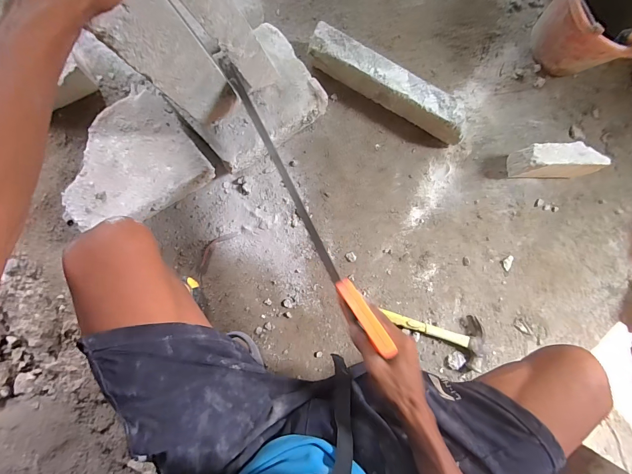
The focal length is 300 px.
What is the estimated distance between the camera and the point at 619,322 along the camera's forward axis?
2.446 feet

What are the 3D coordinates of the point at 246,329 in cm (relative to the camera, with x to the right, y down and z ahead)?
(-15.0, 19.8, 65.3)

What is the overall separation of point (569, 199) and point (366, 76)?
1.944 feet

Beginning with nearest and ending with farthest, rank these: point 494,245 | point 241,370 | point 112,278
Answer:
point 112,278 → point 241,370 → point 494,245

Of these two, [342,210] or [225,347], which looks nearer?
[225,347]

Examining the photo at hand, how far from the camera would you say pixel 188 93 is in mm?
462

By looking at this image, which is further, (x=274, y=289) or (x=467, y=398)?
(x=274, y=289)

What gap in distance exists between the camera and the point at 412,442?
14.86 inches

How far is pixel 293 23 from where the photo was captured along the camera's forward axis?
70.8cm

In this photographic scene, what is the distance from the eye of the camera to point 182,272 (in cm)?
65.1

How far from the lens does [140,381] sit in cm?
32.7

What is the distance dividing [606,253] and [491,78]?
519mm

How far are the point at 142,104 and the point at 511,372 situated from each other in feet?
2.579

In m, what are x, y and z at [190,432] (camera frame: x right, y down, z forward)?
(-0.142, 0.221, 0.344)

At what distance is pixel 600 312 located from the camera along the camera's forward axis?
0.743 metres

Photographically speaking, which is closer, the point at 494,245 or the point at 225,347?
the point at 225,347

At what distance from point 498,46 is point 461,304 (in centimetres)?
63.3

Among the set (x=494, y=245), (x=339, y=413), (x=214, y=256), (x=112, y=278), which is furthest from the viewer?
(x=494, y=245)

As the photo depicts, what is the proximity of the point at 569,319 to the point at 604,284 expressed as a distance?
0.124 metres

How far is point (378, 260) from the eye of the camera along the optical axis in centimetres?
69.3

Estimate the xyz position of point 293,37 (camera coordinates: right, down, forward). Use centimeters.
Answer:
(-5.1, -46.2, 70.5)

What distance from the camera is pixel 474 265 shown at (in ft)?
2.371

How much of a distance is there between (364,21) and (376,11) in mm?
43
